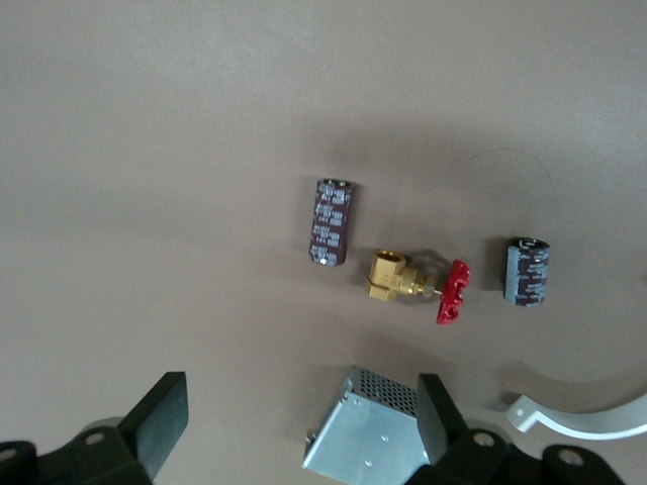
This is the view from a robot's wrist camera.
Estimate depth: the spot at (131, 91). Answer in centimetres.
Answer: 29.0 centimetres
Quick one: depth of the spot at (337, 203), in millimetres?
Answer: 282 millimetres
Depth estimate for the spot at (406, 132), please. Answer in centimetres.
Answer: 28.9 centimetres
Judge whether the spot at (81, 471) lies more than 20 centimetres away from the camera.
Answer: no
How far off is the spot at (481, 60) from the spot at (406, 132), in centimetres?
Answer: 6.9 centimetres
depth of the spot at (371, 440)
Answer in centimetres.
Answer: 34.0 centimetres
